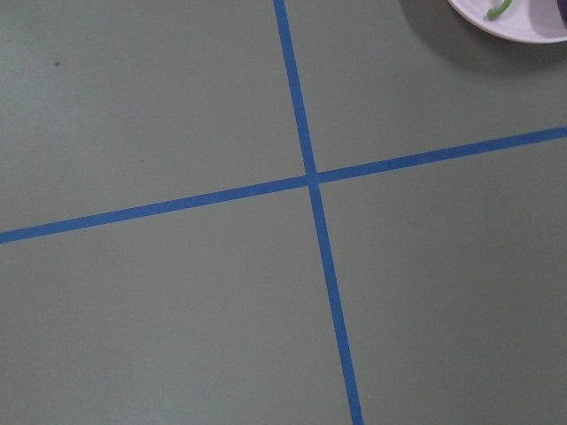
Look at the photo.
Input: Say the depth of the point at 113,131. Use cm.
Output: 39
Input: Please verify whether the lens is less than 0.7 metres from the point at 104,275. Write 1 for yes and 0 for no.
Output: 1
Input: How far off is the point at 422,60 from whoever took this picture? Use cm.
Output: 38
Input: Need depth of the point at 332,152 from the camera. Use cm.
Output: 38
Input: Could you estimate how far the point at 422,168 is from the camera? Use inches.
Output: 15
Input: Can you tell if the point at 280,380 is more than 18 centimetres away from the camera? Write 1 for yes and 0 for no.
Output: 1
